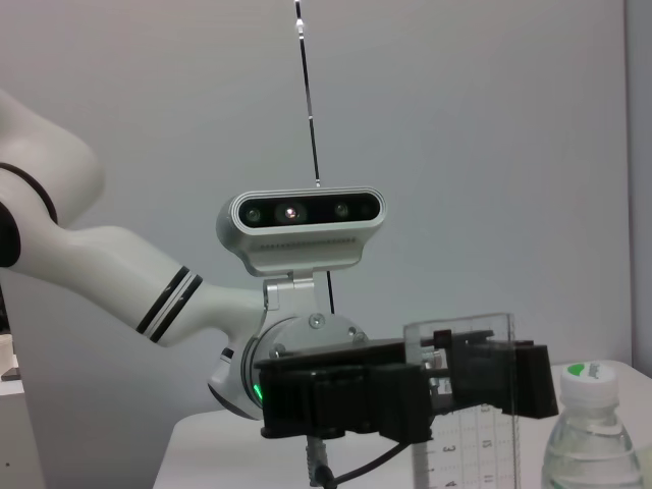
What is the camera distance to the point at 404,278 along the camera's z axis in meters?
0.82

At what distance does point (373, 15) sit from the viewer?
756 millimetres

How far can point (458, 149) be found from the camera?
79.1 cm

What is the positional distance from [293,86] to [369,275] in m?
0.26

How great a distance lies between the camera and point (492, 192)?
0.81 meters

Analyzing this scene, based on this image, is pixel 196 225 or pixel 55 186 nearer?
pixel 55 186

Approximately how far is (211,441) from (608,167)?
1.973 ft

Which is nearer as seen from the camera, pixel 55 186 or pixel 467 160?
pixel 55 186

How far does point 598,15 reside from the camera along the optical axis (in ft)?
2.51

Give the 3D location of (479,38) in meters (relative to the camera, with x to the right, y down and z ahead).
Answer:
(0.180, -0.256, 0.766)

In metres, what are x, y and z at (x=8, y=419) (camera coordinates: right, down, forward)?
(-0.493, 0.264, 0.947)

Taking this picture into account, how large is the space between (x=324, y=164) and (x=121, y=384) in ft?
1.28

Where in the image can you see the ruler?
[465, 408]

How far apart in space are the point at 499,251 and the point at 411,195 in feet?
0.47

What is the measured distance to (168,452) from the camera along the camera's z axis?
0.70 m

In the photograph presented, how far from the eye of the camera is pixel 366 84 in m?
0.77

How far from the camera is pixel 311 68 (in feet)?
2.50

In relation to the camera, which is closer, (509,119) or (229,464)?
(229,464)
